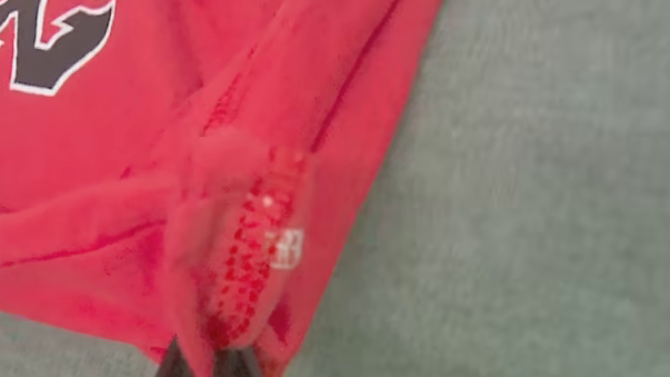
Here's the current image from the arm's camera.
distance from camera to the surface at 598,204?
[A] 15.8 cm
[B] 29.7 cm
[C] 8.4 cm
A
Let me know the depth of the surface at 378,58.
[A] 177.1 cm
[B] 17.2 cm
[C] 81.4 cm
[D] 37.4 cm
B
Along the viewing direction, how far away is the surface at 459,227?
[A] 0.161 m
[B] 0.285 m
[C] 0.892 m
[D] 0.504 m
A
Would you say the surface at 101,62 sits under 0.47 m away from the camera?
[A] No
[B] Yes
B
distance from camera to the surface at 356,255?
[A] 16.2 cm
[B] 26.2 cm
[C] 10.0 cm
A
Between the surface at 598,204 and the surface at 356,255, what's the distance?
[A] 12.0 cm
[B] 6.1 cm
B
